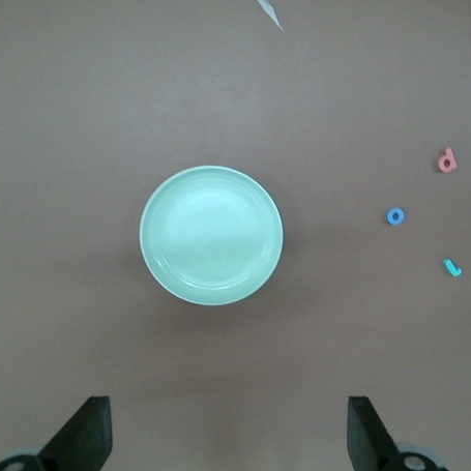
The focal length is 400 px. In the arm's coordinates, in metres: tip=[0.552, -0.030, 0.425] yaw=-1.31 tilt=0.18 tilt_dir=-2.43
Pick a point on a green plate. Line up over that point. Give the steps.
Green plate: pixel (209, 225)
Where the gripper would land: (224, 222)
Offset right in the picture ≈ -0.021 m
Offset up in the picture ≈ -0.003 m
Picture right, in the arm's axes = (cos(yaw), sin(yaw)) = (cos(-1.31), sin(-1.31)) = (0.258, -0.966)
Picture up, in the arm's axes = (-sin(yaw), cos(yaw)) = (0.966, 0.258)
Move = offset right * picture right + offset up * picture up = -0.021 * (0.258, -0.966) + (-0.003) * (0.966, 0.258) = (-0.008, 0.020) m
Target = tip + move = (0.552, -0.030) + (-0.008, 0.020) = (0.544, -0.010) m
Length of the move = sqrt((-0.008)^2 + 0.020^2) = 0.022 m
Lined up already (within 0.02 m)? 0.022 >= 0.02, so no
